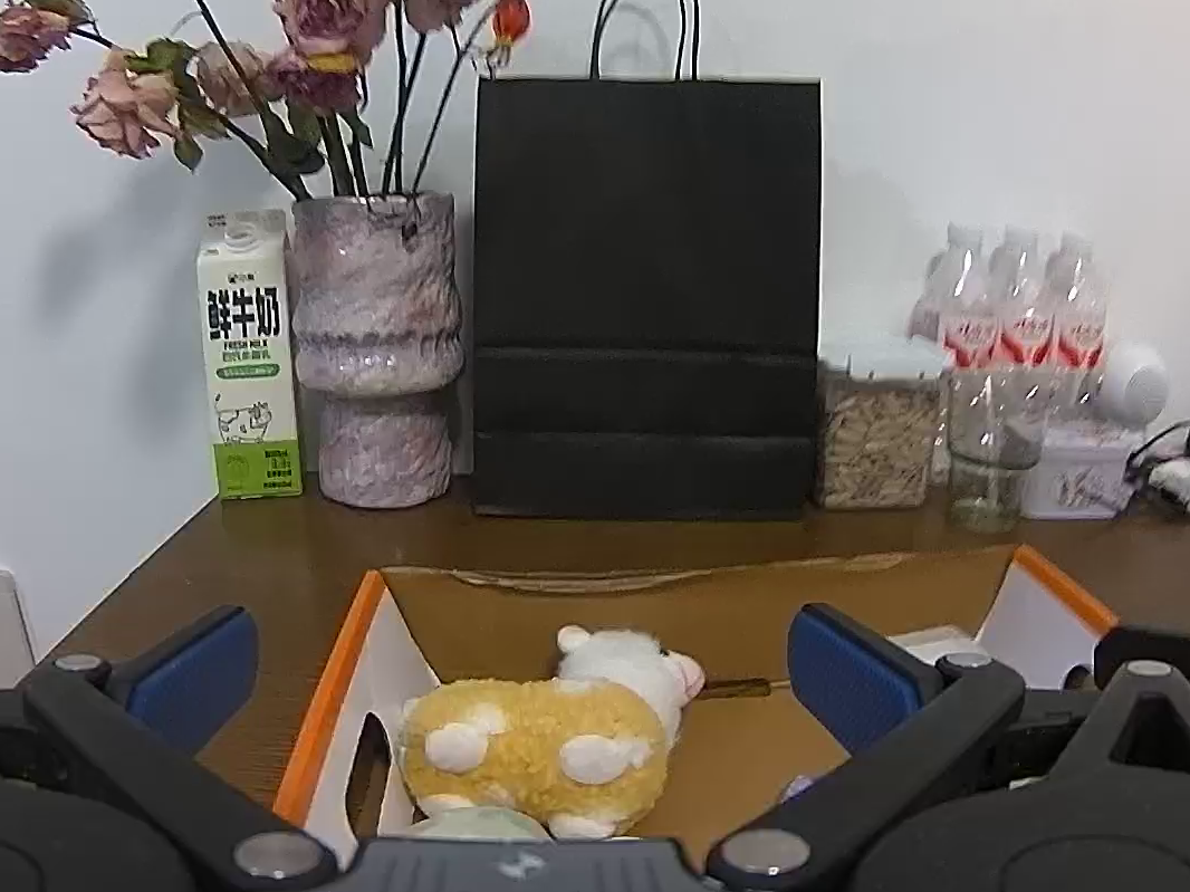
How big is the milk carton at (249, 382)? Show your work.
Actual size: about 23.3 cm
Opposite edges: (238, 213), (257, 496)
Size in pixels = sqrt((257 - 238)^2 + (496 - 213)^2) = 284 px
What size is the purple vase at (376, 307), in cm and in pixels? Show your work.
Actual size: about 23.7 cm
Opposite edges: (371, 199), (386, 507)
Size in pixels = sqrt((386 - 371)^2 + (507 - 199)^2) = 308 px
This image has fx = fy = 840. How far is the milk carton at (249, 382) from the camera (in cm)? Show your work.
Depth = focal length * actual size / size in pixels = 840 * 23.3 / 284 = 68.9 cm
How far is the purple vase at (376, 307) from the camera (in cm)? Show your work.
Depth = focal length * actual size / size in pixels = 840 * 23.7 / 308 = 64.6 cm
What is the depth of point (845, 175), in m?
0.66
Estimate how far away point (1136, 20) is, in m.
0.59
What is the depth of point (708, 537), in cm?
58.9
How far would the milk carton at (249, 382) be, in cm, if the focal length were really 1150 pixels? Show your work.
Depth = focal length * actual size / size in pixels = 1150 * 23.3 / 284 = 94.3 cm
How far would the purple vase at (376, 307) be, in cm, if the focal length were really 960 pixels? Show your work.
Depth = focal length * actual size / size in pixels = 960 * 23.7 / 308 = 73.9 cm
